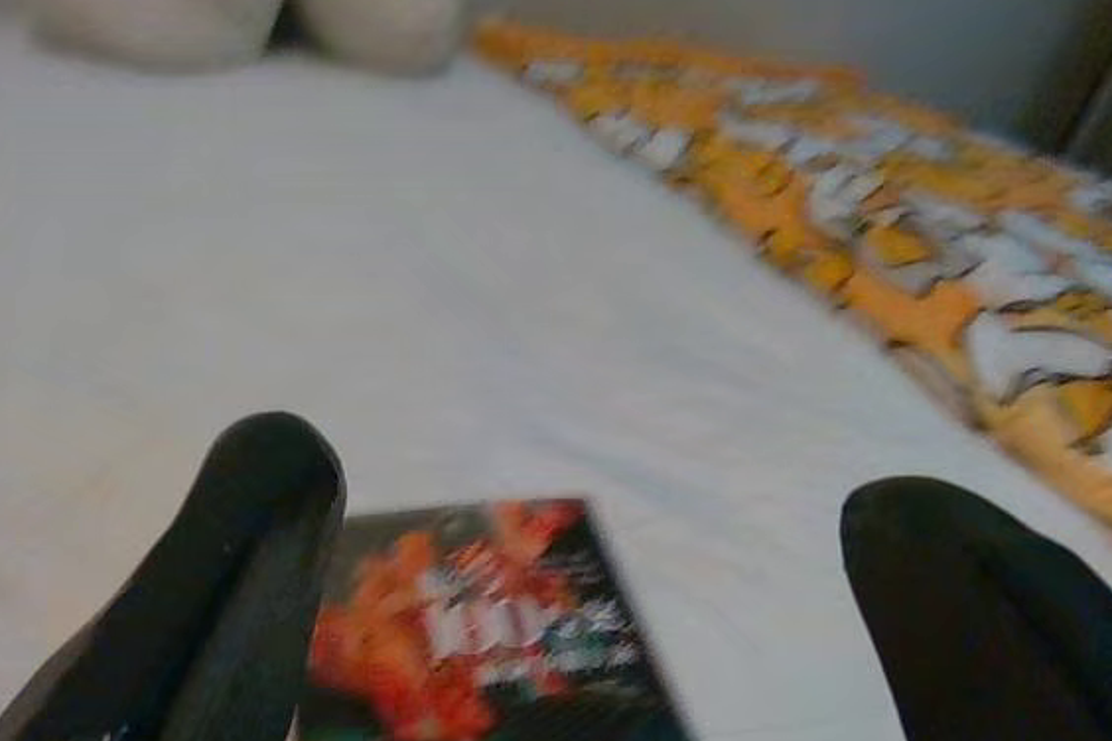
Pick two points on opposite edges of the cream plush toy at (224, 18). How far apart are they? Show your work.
True span ≈ 48.1 cm
Edges: (32, 18), (464, 18)
Span in pixels = 464 - 32 = 432 px
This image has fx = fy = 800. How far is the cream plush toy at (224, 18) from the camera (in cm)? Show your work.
Distance from the camera = focal length * true span / span in pixels = 800 * 48.1 / 432 = 89.1 cm
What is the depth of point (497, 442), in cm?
44.5
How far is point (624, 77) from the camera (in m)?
1.084
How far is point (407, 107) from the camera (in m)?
0.889
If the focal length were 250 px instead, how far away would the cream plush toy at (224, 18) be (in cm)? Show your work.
Distance from the camera = focal length * true span / span in pixels = 250 * 48.1 / 432 = 27.8 cm
